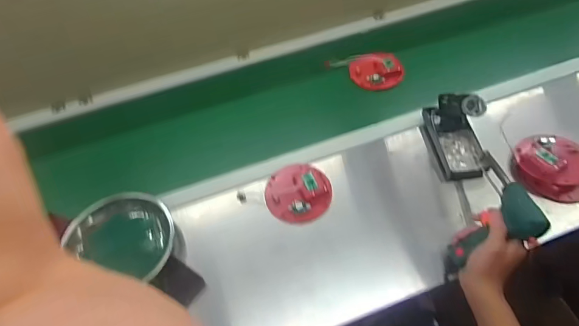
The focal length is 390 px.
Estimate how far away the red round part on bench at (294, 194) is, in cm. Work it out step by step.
Edges: (264, 194), (333, 194)
True size ≈ 12.5 cm
Size in the image = 333 - 264 = 69 px
Distance = focal length * true size / size in the image = 390 * 12.5 / 69 = 70.7 cm
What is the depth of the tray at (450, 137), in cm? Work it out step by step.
Edges: (454, 93), (454, 181)
True size ≈ 15.9 cm
Size in the image = 181 - 93 = 88 px
Distance = focal length * true size / size in the image = 390 * 15.9 / 88 = 70.5 cm
